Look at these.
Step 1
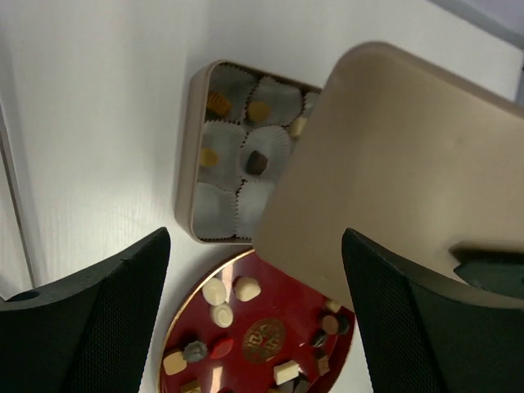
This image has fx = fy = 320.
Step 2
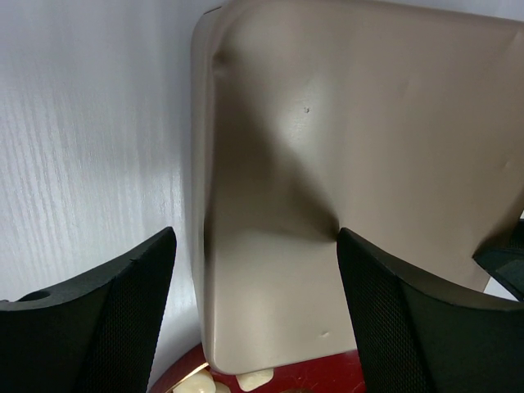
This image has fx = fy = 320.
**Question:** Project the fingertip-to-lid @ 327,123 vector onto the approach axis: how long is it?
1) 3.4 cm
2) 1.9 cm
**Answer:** 2) 1.9 cm

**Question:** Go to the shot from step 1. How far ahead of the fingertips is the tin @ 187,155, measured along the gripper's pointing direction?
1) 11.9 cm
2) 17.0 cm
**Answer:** 2) 17.0 cm

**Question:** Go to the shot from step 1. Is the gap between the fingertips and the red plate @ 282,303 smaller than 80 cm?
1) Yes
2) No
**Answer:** 1) Yes

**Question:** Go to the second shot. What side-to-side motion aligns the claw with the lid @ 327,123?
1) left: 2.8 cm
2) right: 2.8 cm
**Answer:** 2) right: 2.8 cm

